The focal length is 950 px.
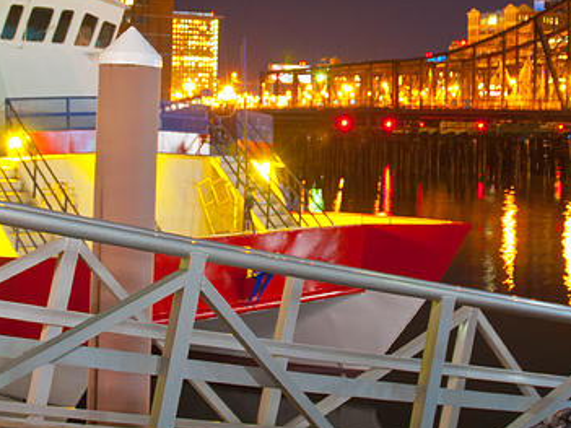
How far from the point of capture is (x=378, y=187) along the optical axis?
65.0 m

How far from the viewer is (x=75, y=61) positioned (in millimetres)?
15042

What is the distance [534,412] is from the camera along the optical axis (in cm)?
575

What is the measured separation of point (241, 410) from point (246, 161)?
3808 mm

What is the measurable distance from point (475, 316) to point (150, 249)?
2.85m

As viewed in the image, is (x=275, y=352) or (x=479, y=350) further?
(x=479, y=350)

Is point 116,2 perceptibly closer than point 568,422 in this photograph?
No

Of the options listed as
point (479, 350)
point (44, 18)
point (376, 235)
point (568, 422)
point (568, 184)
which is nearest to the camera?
point (568, 422)

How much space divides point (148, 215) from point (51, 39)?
344 inches

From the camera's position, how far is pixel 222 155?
13.2 metres

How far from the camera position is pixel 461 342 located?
6.74 metres

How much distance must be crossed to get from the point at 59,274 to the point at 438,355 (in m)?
2.38

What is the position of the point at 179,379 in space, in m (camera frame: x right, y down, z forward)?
(-0.45, 0.69, 4.12)

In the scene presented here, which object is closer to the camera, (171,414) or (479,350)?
(171,414)

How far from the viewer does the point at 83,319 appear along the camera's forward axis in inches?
167

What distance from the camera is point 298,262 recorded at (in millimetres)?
4135

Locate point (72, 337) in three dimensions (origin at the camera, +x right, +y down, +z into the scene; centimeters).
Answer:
(-86, 49, 391)

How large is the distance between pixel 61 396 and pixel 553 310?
20.1 feet

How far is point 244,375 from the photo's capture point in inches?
186

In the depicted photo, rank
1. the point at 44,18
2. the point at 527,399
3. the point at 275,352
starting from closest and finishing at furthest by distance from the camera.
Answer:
1. the point at 275,352
2. the point at 527,399
3. the point at 44,18

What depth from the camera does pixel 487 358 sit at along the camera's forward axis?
17345 mm

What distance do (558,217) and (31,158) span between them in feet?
124

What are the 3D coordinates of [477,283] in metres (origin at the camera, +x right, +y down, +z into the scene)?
(5.56, 1.98, 28.08)
